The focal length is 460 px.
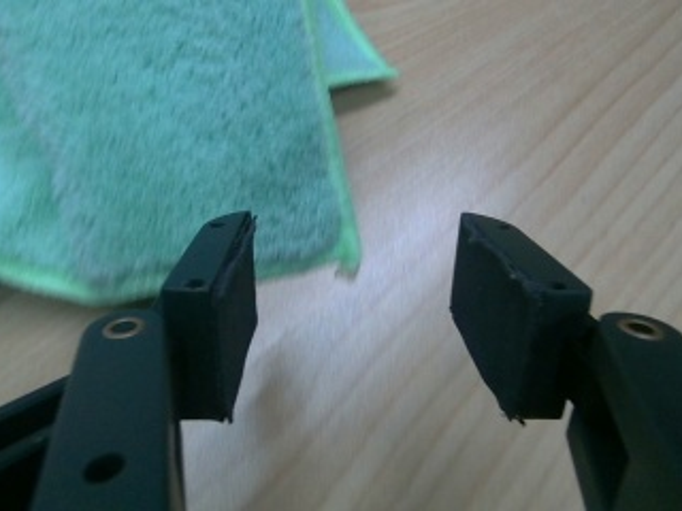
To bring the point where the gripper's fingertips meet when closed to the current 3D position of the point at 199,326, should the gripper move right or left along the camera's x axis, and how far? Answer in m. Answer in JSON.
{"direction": "left", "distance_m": 0.029}

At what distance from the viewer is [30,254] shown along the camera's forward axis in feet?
0.43

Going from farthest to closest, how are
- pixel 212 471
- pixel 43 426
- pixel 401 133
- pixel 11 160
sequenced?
pixel 401 133, pixel 11 160, pixel 212 471, pixel 43 426

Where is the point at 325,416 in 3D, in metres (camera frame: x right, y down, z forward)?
(-0.005, 0.045, 0.128)

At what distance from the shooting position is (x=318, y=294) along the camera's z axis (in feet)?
0.48

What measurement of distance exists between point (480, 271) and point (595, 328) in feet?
0.08

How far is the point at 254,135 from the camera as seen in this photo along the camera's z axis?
148 mm

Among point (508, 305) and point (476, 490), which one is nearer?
point (508, 305)

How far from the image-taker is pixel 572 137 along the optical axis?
17.9 centimetres

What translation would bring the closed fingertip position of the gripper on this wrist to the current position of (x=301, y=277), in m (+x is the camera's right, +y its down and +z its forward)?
(-0.019, 0.000, 0.034)

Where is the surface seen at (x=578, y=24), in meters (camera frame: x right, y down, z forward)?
(0.108, -0.105, 0.212)

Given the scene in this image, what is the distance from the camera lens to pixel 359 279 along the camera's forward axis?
0.15m

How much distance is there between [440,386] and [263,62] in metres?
0.12

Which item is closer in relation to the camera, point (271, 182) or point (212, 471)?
point (212, 471)

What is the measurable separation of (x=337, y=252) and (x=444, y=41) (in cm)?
11.6

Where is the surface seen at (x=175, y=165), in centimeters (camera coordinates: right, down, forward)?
(-5.1, -2.8, 14.1)

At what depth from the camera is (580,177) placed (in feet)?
0.56

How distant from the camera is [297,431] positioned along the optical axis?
12.6 cm

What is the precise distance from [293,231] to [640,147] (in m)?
0.14

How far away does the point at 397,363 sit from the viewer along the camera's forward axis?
0.14 m

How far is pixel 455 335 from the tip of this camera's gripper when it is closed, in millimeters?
42

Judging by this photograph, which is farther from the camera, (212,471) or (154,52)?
(154,52)

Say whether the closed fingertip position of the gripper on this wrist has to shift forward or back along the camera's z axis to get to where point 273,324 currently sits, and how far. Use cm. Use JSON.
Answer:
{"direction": "forward", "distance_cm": 2.6}

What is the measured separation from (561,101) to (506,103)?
0.02m

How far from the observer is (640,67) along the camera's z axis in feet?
0.65

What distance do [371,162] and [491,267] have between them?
9.0cm

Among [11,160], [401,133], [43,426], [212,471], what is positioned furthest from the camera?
[401,133]
